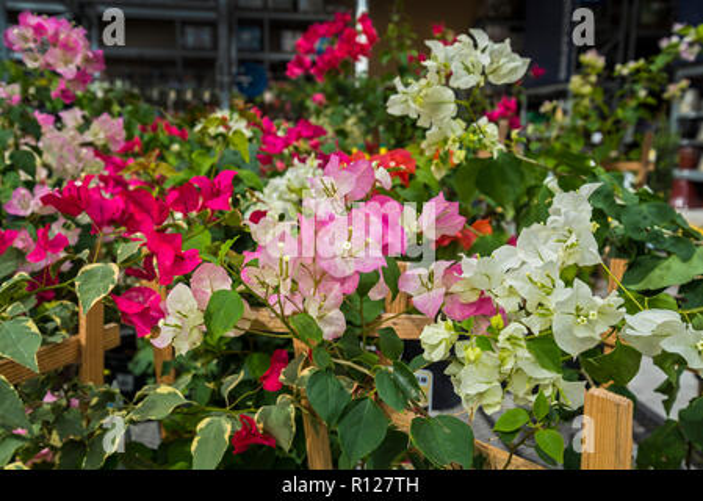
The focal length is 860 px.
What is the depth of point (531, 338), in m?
0.670
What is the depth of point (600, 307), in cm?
63.4
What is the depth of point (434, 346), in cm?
69.7
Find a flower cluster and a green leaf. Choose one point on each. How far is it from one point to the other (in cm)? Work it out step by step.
Flower cluster: at (517, 309), depth ≈ 67.1 cm
Green leaf: at (443, 440), depth ≈ 70.6 cm
Offset in the image plane ≈ 12.3 cm
Depth offset = 70.6 − 67.1 = 3.5 cm
Straight-line distance = √(offset in the image plane² + depth offset²) = √(12.3² + 3.5²) = 12.8 cm
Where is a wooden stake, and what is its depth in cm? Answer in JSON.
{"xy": [313, 431], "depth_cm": 85.2}
